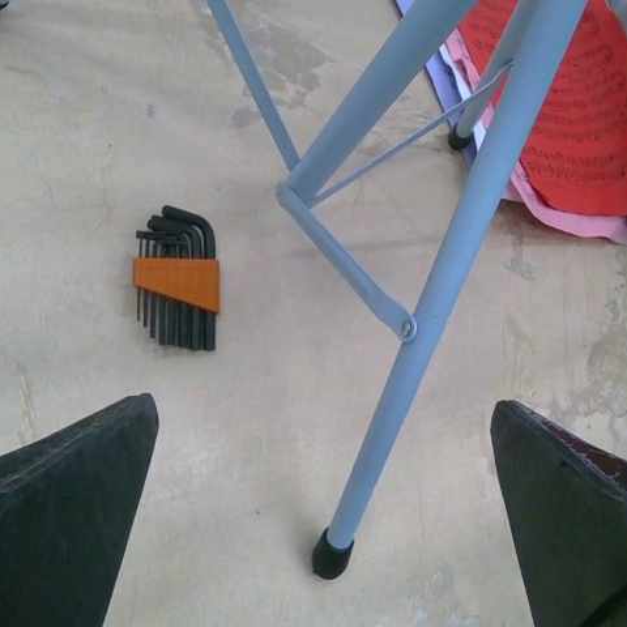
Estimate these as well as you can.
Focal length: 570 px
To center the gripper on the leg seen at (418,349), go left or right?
right
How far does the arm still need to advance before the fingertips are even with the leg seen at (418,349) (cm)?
5.8 cm
